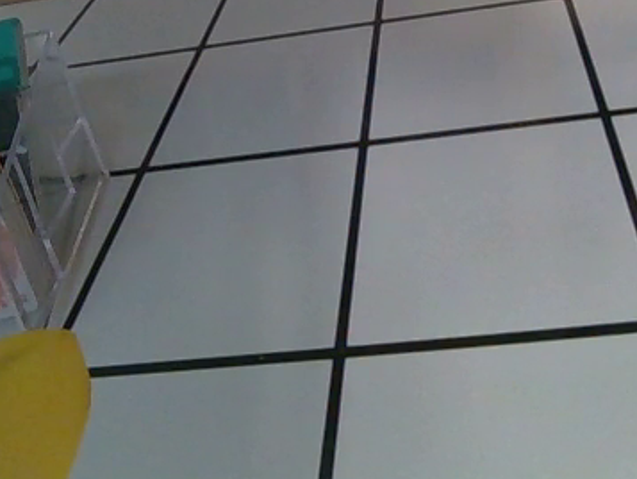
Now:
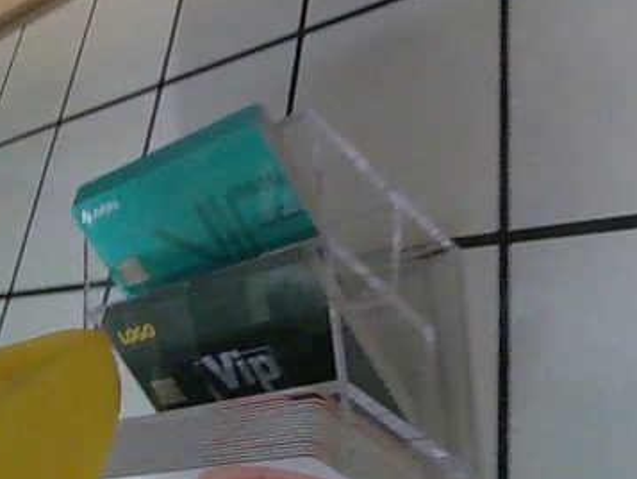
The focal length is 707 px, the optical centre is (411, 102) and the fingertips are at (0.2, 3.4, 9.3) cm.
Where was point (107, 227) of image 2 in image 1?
out of view
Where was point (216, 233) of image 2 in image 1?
out of view
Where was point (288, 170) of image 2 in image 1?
[20, 59]
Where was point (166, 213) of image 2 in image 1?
out of view
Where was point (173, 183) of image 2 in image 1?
out of view
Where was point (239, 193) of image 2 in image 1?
out of view
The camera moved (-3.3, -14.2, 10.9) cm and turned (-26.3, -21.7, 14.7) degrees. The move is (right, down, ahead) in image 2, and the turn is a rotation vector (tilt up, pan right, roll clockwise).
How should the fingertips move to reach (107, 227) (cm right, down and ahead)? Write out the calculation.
Match in image 1: out of view, so can't triangulate
Depth ≈ 21.6 cm
Right of the camera = (x - centre x) × depth / focal length = (107 - 411) × 21.6 / 707 = -9.3 cm
Down from the camera = (y - centre y) × depth / focal length = (227 - 102) × 21.6 / 707 = 3.8 cm
Offset = (right, down, depth) - fingertips = (-9.3, 3.8, 21.6) - (0.2, 3.4, 9.3) = (-9.5, 0.4, 12.3) cm
If I closed now, would that point be between the fingertips? no
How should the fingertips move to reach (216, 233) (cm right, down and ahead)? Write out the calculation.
Match in image 1: out of view, so can't triangulate
Depth ≈ 19.8 cm
Right of the camera = (x - centre x) × depth / focal length = (216 - 411) × 19.8 / 707 = -5.5 cm
Down from the camera = (y - centre y) × depth / focal length = (233 - 102) × 19.8 / 707 = 3.7 cm
Offset = (right, down, depth) - fingertips = (-5.5, 3.7, 19.8) - (0.2, 3.4, 9.3) = (-5.7, 0.3, 10.5) cm
If I closed now, would that point be between the fingertips? no
